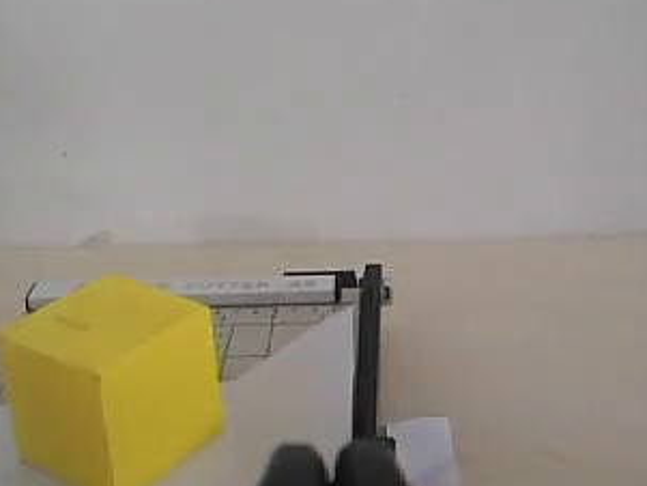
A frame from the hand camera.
Q: What's the depth of the spot at (x=95, y=295) in this frame?
A: 448 mm
Q: Report the point-to-point distance between the spot at (x=95, y=295) and the spot at (x=317, y=392).
A: 102 mm
Q: Find the distance between the spot at (x=392, y=431) and the camera.
A: 507 mm
